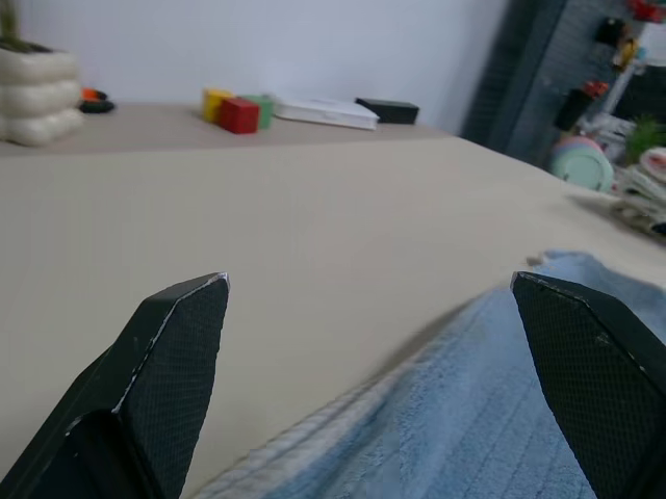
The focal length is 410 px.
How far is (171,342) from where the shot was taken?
0.071 m

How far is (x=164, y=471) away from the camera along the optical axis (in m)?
0.067

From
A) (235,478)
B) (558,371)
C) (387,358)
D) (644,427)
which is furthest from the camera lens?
(387,358)

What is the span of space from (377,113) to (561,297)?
2.612ft

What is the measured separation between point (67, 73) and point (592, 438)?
1.634 ft

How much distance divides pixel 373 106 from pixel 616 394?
31.77 inches

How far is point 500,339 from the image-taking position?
0.723 feet

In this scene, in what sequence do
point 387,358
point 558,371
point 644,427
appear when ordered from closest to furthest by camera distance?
1. point 644,427
2. point 558,371
3. point 387,358

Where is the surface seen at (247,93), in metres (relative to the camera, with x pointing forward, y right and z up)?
(0.707, -0.144, 0.273)

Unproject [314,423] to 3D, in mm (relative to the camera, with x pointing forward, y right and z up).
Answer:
(176, -7, -75)

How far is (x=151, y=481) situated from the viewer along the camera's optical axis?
63 mm

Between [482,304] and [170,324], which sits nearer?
[170,324]

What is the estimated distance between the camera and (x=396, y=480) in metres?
0.147

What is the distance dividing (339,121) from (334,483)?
67.2cm

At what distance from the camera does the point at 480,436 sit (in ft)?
0.574

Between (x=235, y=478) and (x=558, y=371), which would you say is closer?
(x=558, y=371)

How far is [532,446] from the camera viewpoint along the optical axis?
7.03 inches

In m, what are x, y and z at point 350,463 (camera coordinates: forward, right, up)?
(0.154, 0.007, -0.080)

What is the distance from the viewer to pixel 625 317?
0.072 meters

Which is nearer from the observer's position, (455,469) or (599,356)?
(599,356)

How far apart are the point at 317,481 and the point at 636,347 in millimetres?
117

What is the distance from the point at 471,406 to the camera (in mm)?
187

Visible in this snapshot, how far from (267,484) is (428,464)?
6.1 cm
